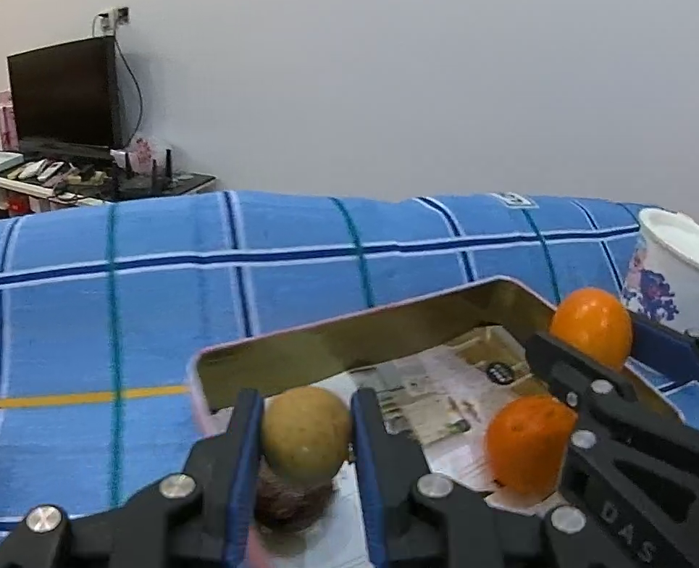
The camera is separated from the spot at (135, 129) by 150.1 centimeters.
The estimated depth of the spot at (176, 34) from the camera is 127.9 centimeters.
From the viewpoint of this photo, the spot at (482, 522) is 6.9 centimeters away.
A straight line from the spot at (135, 129) to the spot at (483, 81) would be 126.5 centimeters long.
Weighing the spot at (318, 293) against the spot at (644, 50) for camera distance, the nearer is the spot at (318, 293).
Between the spot at (29, 124) and the spot at (483, 81), the nearer to the camera turns out to be the spot at (483, 81).
